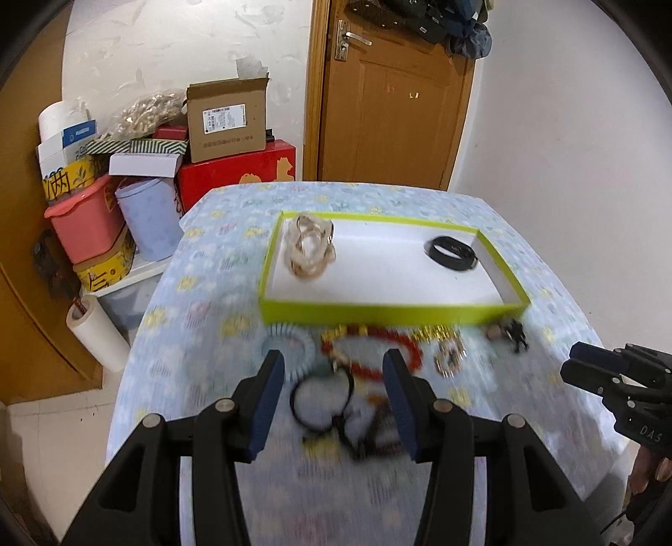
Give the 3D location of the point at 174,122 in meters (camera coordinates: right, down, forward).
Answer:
(-0.458, -0.483, 0.531)

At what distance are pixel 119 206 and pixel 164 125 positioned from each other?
267 millimetres

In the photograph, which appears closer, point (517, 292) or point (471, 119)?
point (517, 292)

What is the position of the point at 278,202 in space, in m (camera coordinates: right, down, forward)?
(-0.088, -0.139, 0.396)

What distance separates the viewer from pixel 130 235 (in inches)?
26.06

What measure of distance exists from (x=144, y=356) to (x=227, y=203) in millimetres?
291

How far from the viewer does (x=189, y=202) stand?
69.5 cm

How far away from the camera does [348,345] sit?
213mm

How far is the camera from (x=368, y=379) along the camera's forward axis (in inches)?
7.49

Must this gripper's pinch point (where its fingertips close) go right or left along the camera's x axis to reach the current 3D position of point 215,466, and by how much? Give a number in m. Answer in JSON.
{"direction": "left", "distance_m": 0.029}

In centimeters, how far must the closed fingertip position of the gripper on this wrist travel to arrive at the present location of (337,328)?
9.3

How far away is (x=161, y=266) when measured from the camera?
66.0 cm

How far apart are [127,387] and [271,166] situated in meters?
0.779

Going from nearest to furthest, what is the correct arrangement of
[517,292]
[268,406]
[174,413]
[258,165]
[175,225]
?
[268,406] → [174,413] → [517,292] → [175,225] → [258,165]

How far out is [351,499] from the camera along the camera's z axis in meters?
0.123

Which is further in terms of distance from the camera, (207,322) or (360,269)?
(360,269)

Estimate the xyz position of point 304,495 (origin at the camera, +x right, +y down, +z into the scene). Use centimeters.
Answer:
(-1.7, 13.1, 12.4)

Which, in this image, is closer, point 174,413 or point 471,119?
point 174,413

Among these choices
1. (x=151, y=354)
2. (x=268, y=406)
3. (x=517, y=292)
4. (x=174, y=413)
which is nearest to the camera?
(x=268, y=406)

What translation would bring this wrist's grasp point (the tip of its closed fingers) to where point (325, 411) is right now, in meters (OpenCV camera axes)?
(-0.005, 0.053, 0.039)

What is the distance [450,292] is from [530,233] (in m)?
1.185

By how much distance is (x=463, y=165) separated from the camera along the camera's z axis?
4.268 feet

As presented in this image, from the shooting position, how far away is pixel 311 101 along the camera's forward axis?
782 millimetres

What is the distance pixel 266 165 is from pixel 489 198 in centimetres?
119.0

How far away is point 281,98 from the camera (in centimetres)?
74.8

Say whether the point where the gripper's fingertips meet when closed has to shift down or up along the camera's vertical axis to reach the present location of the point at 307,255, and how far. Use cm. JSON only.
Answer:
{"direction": "up", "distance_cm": 6.5}

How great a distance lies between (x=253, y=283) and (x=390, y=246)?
17.5 cm
